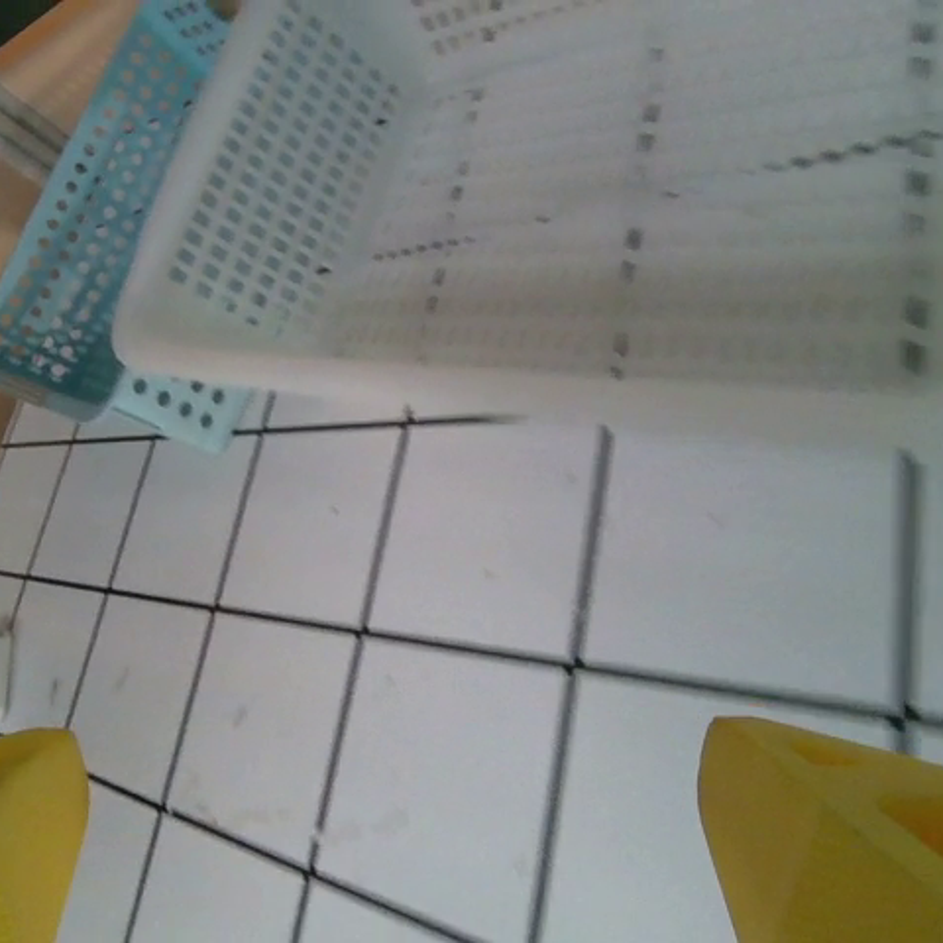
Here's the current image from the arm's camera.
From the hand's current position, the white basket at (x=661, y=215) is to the right.
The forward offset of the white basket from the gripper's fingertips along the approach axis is 26.7 cm.
